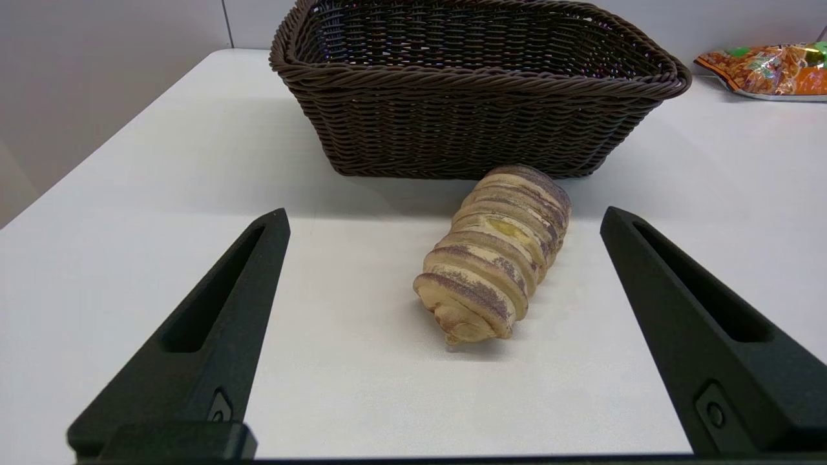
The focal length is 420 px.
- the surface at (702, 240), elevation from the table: 0.0 cm
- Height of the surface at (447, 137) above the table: 4.8 cm
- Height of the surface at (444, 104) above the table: 8.0 cm
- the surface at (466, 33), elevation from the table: 7.6 cm
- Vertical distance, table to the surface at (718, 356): 13.5 cm
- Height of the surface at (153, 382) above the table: 13.5 cm
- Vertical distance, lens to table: 19.7 cm
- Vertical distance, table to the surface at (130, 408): 13.6 cm
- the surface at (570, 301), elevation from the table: 0.0 cm
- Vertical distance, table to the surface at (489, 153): 3.3 cm
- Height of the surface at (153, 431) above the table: 13.9 cm
